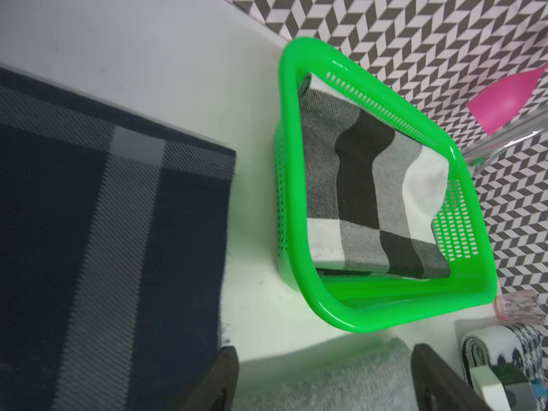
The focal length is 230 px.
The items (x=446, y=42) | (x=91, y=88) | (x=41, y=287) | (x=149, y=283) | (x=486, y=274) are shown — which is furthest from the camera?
(x=446, y=42)

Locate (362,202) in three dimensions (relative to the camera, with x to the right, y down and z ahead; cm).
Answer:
(12.0, -0.3, 29.7)

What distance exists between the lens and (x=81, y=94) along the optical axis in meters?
0.216

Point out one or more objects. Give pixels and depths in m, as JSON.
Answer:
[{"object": "navy plaid scarf", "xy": [72, 231], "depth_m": 0.174}, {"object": "bright green basket", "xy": [357, 320], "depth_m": 0.163}]

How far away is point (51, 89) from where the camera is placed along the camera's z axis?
7.72 inches

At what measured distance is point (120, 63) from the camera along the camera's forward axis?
0.245 meters

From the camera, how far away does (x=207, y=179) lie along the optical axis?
23.1 centimetres

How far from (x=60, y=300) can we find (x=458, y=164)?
1.703 ft

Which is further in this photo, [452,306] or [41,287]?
[452,306]

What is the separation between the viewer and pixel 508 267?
1.903 feet

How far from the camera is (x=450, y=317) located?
400 millimetres

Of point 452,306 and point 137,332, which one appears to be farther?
point 452,306

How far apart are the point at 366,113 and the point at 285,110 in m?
0.145

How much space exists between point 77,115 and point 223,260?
6.06 inches

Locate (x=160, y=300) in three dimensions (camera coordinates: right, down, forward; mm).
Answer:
(-85, 68, 186)

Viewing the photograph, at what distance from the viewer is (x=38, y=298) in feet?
0.510

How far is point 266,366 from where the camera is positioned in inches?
8.69

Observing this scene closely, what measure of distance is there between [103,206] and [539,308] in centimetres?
77.3
